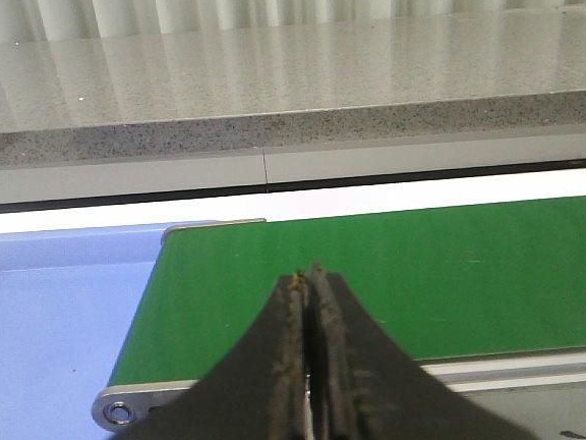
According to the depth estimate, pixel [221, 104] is 56.7 cm from the camera.
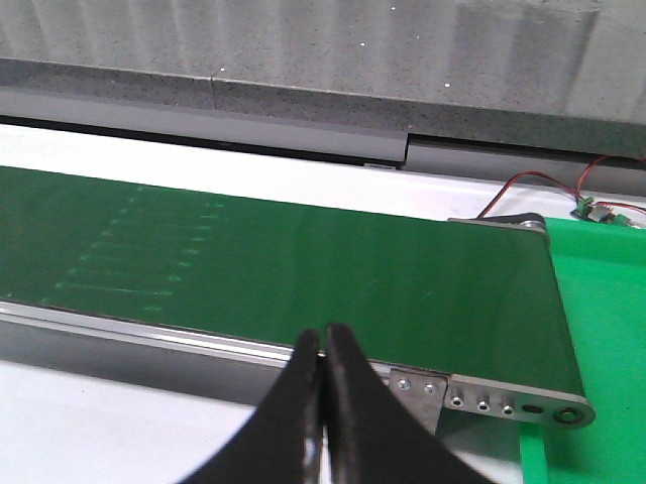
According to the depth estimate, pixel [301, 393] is 8.3 cm from the camera.
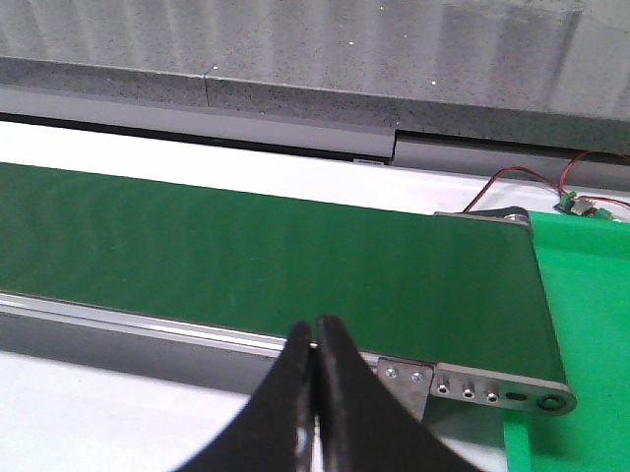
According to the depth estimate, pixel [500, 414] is 32.1 cm from the camera.
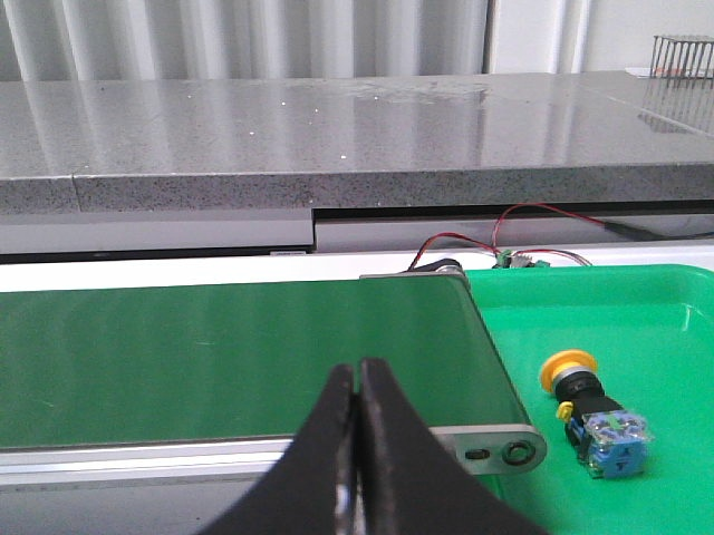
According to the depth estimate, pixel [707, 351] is 41.9 cm from the camera.
